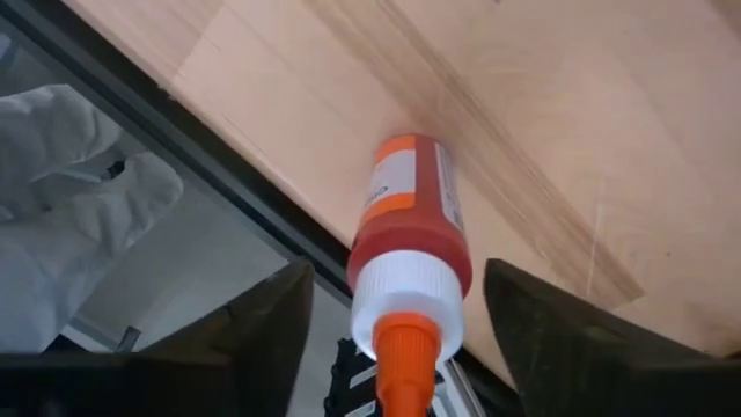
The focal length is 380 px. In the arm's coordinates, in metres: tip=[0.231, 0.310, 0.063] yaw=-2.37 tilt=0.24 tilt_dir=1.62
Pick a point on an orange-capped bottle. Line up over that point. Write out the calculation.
Orange-capped bottle: at (408, 236)
Where the gripper would land: (418, 172)
Gap right in the image ≈ 0.000 m
Gap up in the image ≈ 0.021 m (measured parallel to the ground, though from here the point appears below the landing spot)
Image right, in the arm's axes = (cos(yaw), sin(yaw)) = (cos(-2.37), sin(-2.37)) = (-0.717, -0.697)
Image up, in the arm's axes = (-sin(yaw), cos(yaw)) = (0.697, -0.717)
Move = gap right × image right + gap up × image up = 0.000 × (-0.717, -0.697) + 0.021 × (0.697, -0.717) = (0.015, -0.015) m
Target = tip + move = (0.231, 0.310) + (0.015, -0.015) = (0.246, 0.295) m
Length of the move = √(0.015² + (-0.015)²) = 0.021 m
Lined up to begin with (within 0.02 m)? 0.021 ≥ 0.02, so no
